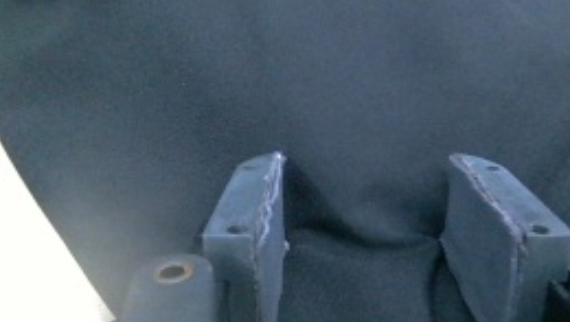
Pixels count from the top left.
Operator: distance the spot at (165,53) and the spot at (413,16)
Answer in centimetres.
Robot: 8.0 centimetres.
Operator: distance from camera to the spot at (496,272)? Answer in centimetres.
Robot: 7.6 centimetres.
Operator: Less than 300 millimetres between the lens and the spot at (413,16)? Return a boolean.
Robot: True
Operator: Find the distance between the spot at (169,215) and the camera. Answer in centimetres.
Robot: 12.8 centimetres.
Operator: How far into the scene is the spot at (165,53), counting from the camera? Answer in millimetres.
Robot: 155 millimetres.
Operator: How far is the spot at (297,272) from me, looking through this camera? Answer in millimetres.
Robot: 114 millimetres.
